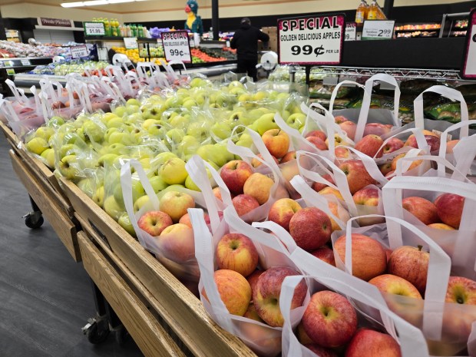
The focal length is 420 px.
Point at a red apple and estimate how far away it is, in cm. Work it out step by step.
Position in the image: (272, 295)
Edges: (265, 321), (286, 268)
Apparent span = √((286 − 265)² + (321 − 268)²) = 57 px
Real span ≈ 8.2 cm
Depth = focal length × real span ÷ apparent span = 420 × 8.2 ÷ 57 = 60.4 cm
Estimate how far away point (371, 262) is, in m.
0.62
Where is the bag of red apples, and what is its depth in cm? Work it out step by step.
Position in the image: (163, 223)
Edges: (130, 161), (196, 284)
Apparent span = √((196 − 130)² + (284 − 161)²) = 140 px
Real span ≈ 24.6 cm
Depth = focal length × real span ÷ apparent span = 420 × 24.6 ÷ 140 = 73.8 cm
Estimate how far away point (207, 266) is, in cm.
58.7
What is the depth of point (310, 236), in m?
0.67
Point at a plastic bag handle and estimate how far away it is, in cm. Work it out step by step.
Position in the image: (368, 100)
Edges: (355, 141), (390, 75)
Apparent span = √((390 − 355)² + (141 − 75)²) = 75 px
Real span ≈ 16.4 cm
Depth = focal length × real span ÷ apparent span = 420 × 16.4 ÷ 75 = 91.8 cm
